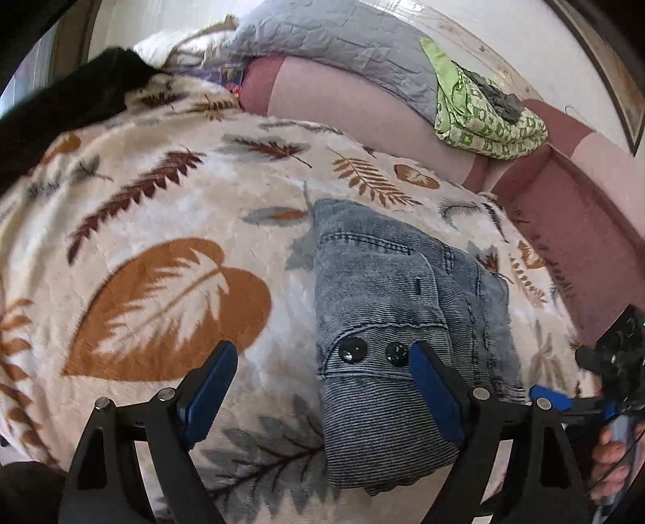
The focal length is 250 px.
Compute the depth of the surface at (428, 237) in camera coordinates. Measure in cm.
I'd say 20.9 centimeters.
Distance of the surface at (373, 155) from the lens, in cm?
That's 47.5 centimeters.
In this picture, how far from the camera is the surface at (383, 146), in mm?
That's 577 millimeters.
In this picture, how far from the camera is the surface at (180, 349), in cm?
12.3 centimeters, roughly.
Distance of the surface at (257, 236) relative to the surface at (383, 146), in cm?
53.0 centimeters
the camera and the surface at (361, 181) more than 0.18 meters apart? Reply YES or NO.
YES
